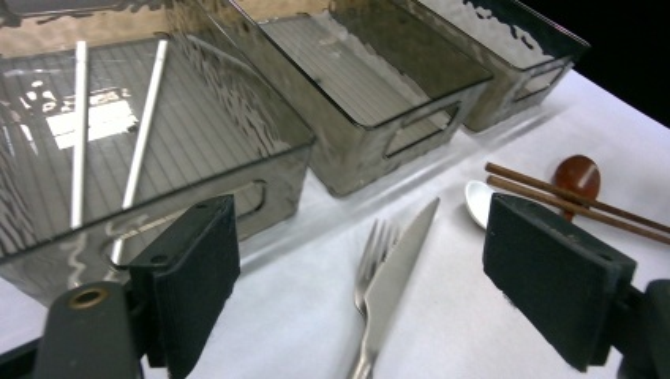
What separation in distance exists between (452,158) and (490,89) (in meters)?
0.072

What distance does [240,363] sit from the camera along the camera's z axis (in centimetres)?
18.7

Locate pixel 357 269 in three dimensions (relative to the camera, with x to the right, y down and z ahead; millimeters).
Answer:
(16, 55, 237)

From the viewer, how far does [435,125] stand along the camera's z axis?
0.986 feet

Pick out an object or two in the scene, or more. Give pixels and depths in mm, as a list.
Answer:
- fork (375, 240): 246 mm

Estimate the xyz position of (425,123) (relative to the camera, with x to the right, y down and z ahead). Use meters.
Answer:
(0.079, -0.057, 0.297)

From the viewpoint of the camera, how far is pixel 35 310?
0.183 m

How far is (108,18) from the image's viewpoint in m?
0.315

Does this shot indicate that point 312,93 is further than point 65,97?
No

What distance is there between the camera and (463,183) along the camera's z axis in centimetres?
30.9

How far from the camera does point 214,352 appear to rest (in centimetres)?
18.8

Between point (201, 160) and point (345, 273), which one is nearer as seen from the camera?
point (345, 273)

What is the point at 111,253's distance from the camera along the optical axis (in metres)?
0.158

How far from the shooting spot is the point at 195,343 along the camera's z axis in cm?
7.3

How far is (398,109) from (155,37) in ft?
0.848

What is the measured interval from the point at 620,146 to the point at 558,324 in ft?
1.447

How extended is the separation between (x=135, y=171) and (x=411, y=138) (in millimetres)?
214

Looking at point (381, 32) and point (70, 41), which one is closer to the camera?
point (70, 41)
